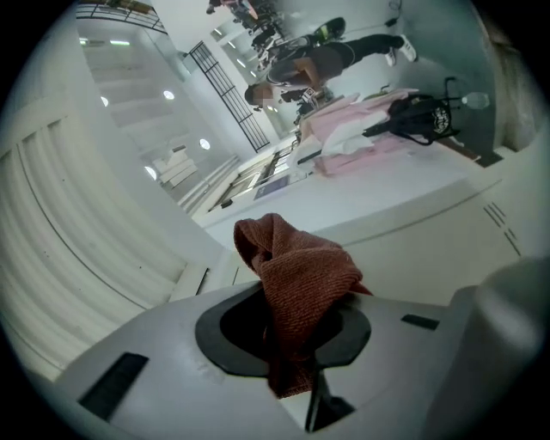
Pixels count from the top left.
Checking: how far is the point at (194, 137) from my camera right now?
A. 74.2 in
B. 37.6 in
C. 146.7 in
C
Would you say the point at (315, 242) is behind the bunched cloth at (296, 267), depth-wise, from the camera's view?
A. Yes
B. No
A
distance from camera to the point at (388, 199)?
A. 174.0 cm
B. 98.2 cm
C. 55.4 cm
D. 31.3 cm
C
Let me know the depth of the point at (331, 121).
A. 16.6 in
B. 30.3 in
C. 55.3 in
B
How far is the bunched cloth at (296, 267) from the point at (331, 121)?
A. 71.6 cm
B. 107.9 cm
B
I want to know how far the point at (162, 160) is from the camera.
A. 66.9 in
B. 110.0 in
B
